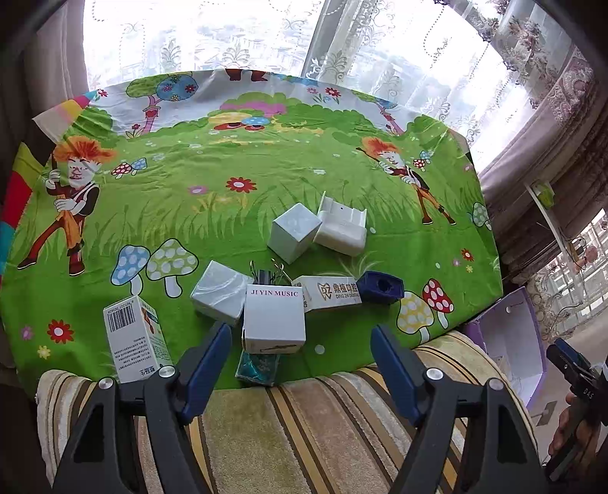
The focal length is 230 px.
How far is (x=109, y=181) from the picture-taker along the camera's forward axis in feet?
0.821

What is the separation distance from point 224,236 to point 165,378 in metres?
0.204

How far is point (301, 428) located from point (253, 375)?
0.057 metres

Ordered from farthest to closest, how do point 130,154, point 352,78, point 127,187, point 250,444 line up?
point 352,78 > point 130,154 > point 127,187 > point 250,444

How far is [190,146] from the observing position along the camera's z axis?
32.1 centimetres

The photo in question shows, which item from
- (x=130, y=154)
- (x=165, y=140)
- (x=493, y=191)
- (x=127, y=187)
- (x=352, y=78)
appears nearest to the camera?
(x=127, y=187)

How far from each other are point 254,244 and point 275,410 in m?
0.174

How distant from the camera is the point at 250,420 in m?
0.131

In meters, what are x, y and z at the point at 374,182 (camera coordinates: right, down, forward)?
(0.130, -0.139, 0.377)

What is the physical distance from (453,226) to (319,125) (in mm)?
346

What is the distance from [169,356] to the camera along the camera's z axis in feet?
0.565

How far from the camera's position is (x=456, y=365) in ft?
0.609

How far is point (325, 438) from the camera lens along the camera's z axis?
0.405 feet

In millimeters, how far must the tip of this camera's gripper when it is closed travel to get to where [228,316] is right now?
74

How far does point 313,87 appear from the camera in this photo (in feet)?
1.599

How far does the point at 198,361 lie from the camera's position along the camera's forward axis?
7.6cm

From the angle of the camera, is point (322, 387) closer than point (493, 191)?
Yes

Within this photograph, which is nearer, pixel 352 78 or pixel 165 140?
pixel 165 140

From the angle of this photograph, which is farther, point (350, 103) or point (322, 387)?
point (350, 103)

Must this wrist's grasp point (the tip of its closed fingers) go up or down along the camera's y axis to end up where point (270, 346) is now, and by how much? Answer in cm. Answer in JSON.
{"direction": "down", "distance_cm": 2.3}

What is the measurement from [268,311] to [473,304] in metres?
0.335

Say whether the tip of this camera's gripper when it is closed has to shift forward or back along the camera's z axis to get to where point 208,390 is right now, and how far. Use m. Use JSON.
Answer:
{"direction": "back", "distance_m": 0.056}

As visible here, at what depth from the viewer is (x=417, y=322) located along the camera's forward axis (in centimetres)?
25.6

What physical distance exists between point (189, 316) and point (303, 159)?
297 millimetres

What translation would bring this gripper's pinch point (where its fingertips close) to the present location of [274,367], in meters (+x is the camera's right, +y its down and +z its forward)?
(-0.020, 0.049, 0.043)

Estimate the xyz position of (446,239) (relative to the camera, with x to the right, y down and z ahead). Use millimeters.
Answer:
(261, -41, 356)

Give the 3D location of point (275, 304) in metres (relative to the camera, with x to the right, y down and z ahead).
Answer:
(-0.016, 0.028, 0.157)
